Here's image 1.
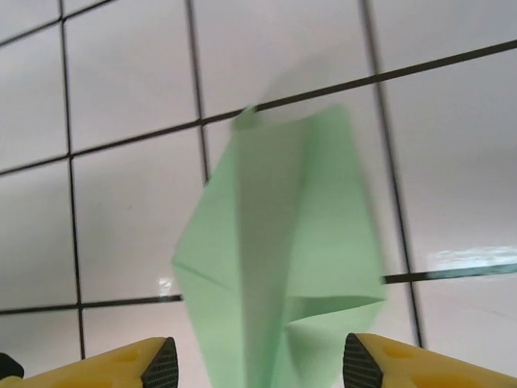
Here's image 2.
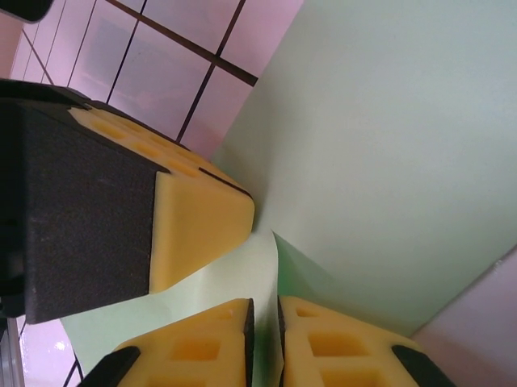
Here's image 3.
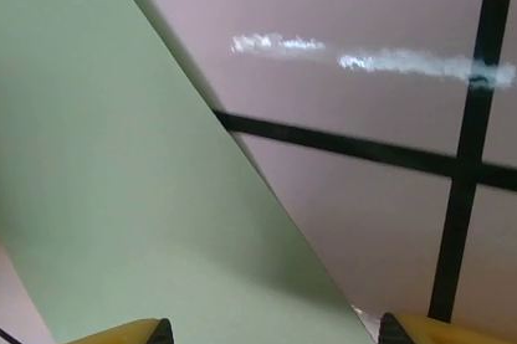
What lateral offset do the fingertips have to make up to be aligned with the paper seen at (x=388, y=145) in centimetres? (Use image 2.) 3.3 centimetres to the right.
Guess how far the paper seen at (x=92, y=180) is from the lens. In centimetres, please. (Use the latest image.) Approx. 13.7 centimetres.
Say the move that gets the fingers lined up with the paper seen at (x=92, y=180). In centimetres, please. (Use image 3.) 5.1 centimetres to the left / 0.6 centimetres up.
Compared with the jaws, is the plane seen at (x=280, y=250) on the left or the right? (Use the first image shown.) Right.
